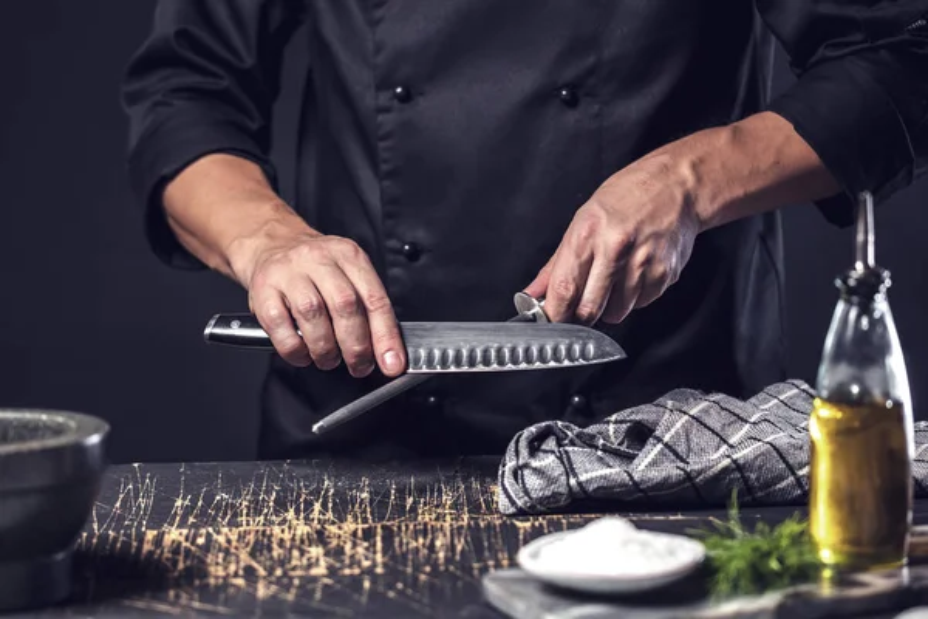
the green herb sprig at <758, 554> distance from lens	1.45 m
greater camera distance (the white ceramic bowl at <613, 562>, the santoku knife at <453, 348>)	the santoku knife
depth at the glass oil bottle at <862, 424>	1.48 m
